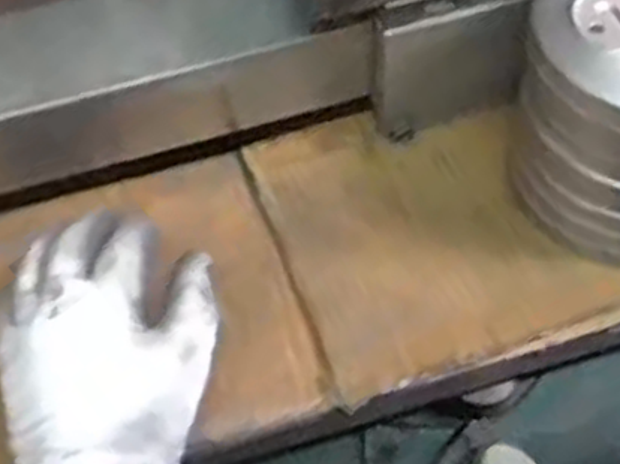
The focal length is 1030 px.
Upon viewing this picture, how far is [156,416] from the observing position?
0.455 metres

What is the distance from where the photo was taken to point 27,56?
22.32 inches

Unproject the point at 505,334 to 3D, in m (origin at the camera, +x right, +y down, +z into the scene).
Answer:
(0.100, 0.052, 0.525)

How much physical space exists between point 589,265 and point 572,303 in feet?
0.084

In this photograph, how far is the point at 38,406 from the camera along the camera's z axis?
46.2 cm

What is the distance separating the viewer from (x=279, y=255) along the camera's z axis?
583 mm

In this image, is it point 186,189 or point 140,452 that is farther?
point 186,189

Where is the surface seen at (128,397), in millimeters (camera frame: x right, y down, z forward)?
(-78, 71, 451)

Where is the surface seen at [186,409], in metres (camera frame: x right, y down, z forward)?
(-0.055, 0.080, 0.471)

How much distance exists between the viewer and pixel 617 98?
45.7 cm

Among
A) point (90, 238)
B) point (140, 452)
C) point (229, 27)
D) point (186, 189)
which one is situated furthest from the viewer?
point (186, 189)

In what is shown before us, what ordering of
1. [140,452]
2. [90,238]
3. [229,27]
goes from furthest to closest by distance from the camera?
1. [229,27]
2. [90,238]
3. [140,452]

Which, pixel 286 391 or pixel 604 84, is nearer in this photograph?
pixel 604 84

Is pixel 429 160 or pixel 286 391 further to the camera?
pixel 429 160

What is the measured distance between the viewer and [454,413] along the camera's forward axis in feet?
4.032

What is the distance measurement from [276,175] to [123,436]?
0.210 m

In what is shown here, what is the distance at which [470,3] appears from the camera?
537 mm

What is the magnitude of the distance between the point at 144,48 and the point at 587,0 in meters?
0.236

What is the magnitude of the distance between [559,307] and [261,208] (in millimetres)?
179

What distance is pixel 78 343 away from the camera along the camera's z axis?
0.460 metres

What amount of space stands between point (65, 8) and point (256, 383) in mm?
233

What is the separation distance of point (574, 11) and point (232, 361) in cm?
25.0

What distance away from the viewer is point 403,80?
605 mm
